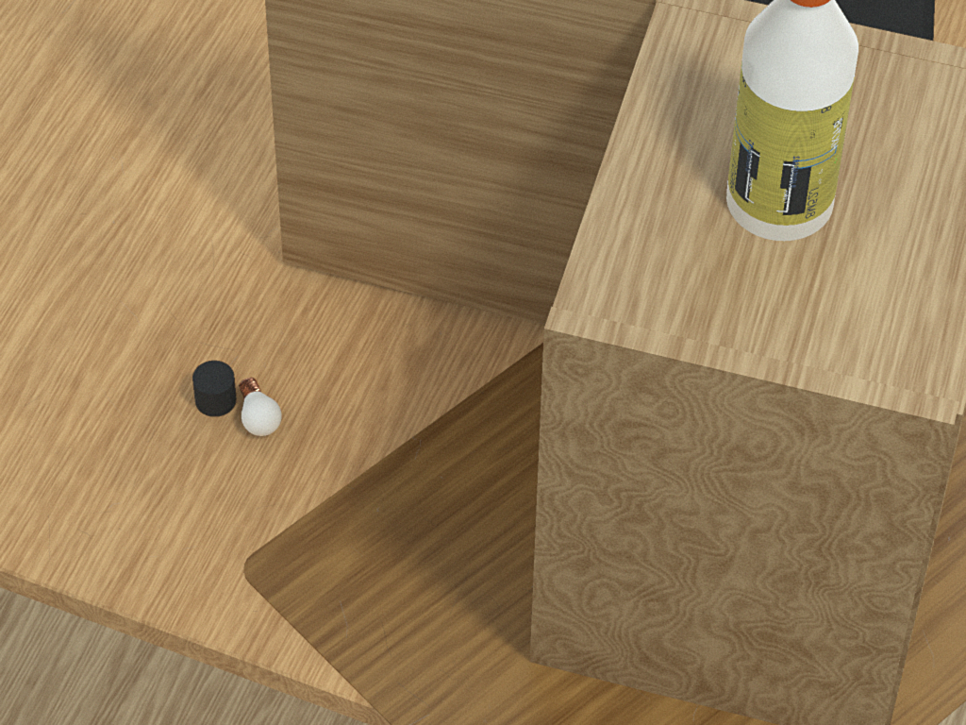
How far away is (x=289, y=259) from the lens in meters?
2.338

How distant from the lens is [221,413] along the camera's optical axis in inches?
89.16

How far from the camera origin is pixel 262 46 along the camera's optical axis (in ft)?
8.126

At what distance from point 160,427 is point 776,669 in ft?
1.624

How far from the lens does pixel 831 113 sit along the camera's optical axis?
179.1 cm

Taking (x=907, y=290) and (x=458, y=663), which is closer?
(x=907, y=290)

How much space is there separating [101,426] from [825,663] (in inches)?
22.28

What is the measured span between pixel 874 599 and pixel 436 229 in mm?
473

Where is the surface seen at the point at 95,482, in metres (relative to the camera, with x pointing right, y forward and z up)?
(-0.276, 2.232, -0.086)

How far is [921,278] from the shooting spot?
1.861 meters

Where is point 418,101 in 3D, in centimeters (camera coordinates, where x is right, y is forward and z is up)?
(-4.4, 214.9, 17.9)

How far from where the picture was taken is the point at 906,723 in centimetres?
212.1

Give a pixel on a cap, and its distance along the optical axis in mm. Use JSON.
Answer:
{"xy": [214, 388], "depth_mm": 2246}

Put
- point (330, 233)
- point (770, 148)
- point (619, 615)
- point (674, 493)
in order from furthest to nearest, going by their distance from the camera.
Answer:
point (330, 233) > point (619, 615) > point (674, 493) > point (770, 148)

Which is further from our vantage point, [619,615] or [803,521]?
[619,615]

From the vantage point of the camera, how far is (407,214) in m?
2.254

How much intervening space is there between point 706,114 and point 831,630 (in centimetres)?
34.4

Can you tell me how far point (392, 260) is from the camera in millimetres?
2302
